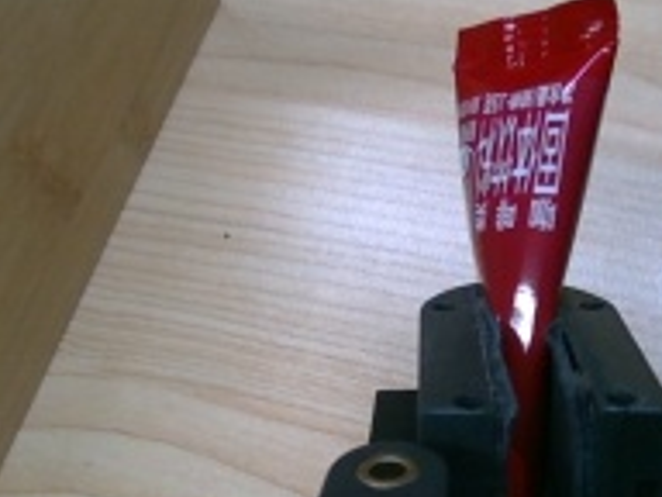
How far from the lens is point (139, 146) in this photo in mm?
196

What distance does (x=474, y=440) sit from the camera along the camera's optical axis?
7.4 centimetres

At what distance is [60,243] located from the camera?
0.585 feet

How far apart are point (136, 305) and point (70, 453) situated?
3.5cm

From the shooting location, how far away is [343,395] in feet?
0.504

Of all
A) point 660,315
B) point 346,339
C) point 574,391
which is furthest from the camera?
point 346,339

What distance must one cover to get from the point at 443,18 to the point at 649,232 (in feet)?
0.253

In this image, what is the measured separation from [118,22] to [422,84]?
0.071m

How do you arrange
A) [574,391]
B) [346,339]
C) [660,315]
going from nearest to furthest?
[574,391] < [660,315] < [346,339]

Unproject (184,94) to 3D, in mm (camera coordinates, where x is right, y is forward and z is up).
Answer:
(-36, 204, 39)

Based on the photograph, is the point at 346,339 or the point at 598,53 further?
the point at 346,339

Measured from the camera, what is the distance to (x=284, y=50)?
0.200m

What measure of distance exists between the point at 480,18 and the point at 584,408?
0.132 metres

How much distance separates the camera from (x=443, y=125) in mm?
174

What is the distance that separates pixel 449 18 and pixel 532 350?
0.393ft

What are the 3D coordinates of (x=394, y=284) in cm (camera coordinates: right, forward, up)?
(1.4, 16.0, -0.8)

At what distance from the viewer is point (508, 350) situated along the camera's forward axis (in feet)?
0.298

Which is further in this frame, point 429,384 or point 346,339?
point 346,339

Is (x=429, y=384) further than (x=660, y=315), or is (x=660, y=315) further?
(x=660, y=315)

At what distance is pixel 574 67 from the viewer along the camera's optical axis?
8.4cm

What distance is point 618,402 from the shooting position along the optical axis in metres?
0.074

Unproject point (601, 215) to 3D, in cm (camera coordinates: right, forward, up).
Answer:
(5.7, 15.1, 0.7)

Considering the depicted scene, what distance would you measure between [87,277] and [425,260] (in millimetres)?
81
